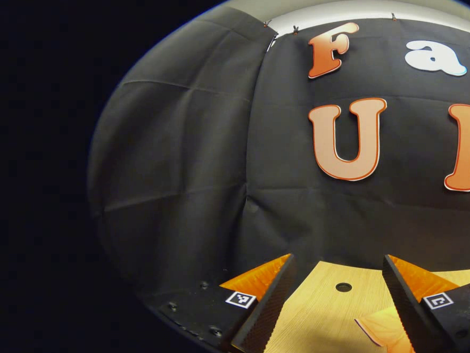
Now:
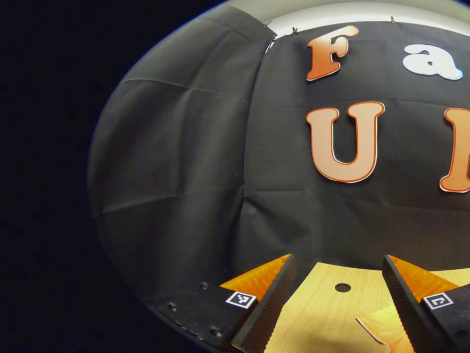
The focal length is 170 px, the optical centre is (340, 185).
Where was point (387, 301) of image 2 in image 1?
[387, 301]
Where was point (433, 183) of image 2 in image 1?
[437, 182]
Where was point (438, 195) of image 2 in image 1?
[442, 194]
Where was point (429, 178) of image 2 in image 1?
[433, 176]
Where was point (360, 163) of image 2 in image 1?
[362, 161]
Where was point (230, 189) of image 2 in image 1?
[232, 187]
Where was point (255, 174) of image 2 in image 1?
[257, 172]
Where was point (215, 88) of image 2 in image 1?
[217, 88]
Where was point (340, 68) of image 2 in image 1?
[341, 65]
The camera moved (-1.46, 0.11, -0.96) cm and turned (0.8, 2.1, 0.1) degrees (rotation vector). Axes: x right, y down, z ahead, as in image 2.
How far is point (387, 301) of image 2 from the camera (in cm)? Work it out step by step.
Match in image 1: (387, 301)
Lens distortion: too large to triangulate
Estimated depth: about 39.2 cm
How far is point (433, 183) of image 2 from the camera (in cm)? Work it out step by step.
Match in image 1: (437, 182)
Lens distortion: too large to triangulate
Estimated depth: about 50.0 cm
